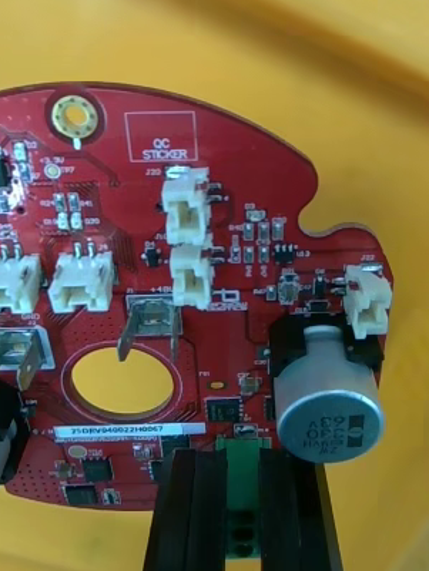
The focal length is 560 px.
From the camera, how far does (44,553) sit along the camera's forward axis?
28.3cm

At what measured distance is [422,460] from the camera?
0.653 feet

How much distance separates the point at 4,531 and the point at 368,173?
226 millimetres

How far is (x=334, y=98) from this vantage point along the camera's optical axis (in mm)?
182

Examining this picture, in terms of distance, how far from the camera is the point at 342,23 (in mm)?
115

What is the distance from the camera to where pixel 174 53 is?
0.571ft

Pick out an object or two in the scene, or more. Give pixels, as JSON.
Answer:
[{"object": "circuit board", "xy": [134, 175]}]

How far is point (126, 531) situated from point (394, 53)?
0.797 feet

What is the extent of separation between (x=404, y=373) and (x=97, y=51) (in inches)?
6.54

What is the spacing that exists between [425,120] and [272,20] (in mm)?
64

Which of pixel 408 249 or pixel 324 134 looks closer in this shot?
pixel 324 134

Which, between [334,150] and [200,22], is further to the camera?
[334,150]

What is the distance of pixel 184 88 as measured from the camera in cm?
18.0

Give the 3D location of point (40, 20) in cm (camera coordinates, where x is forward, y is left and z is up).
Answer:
(16.8, 5.5, 8.3)

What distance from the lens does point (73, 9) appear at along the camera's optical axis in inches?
6.56

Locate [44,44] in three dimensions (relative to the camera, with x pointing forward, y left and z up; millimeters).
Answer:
(172, 54, 76)

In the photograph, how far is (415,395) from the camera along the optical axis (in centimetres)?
21.5
